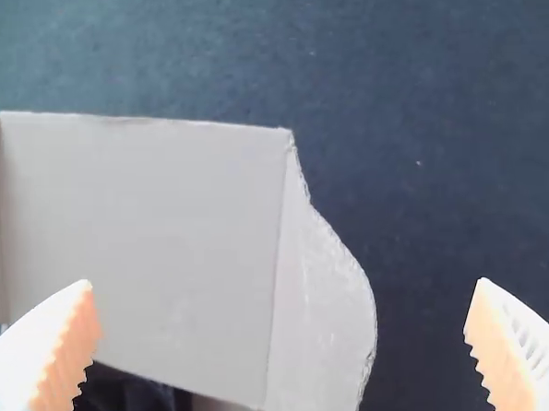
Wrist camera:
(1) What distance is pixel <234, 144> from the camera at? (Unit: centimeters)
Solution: 19.7 cm
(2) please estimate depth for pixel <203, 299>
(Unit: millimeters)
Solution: 215 mm
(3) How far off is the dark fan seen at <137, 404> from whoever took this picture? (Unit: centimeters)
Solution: 28.4 cm
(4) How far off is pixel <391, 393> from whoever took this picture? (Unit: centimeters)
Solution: 29.2 cm
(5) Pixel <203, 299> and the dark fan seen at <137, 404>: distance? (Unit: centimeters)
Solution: 12.1 cm
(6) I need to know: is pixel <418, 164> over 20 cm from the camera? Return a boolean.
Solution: True
